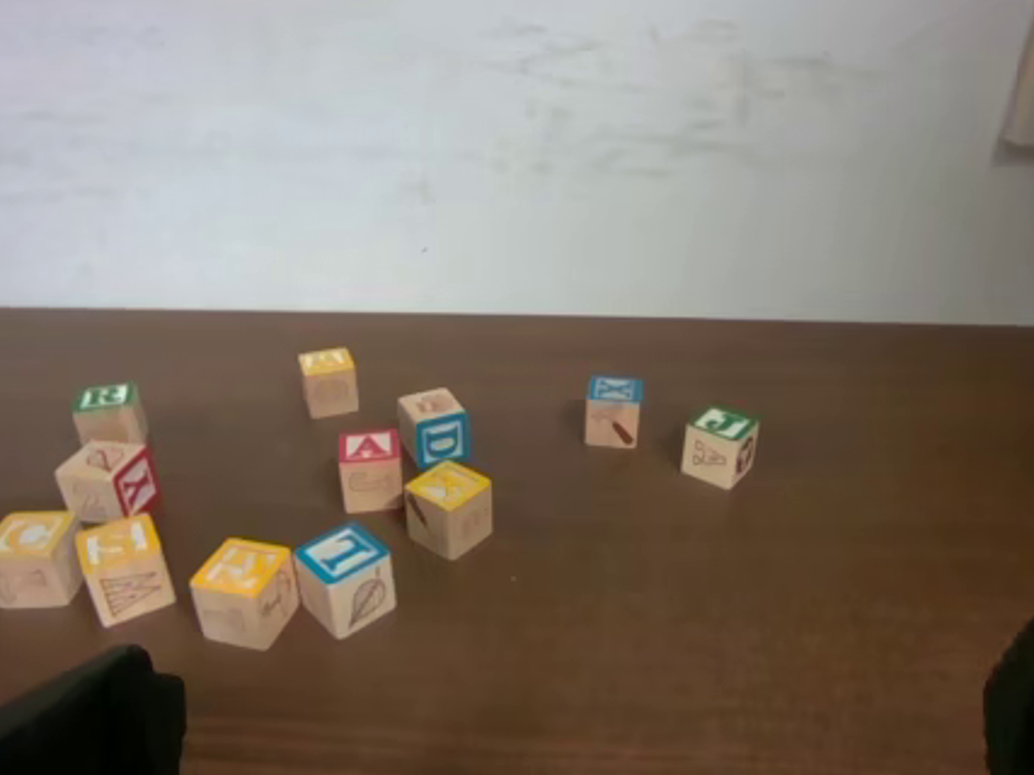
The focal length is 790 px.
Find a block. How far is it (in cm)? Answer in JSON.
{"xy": [243, 582], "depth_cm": 31.4}
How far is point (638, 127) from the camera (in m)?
0.57
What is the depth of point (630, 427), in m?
0.46
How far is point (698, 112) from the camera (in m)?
0.56
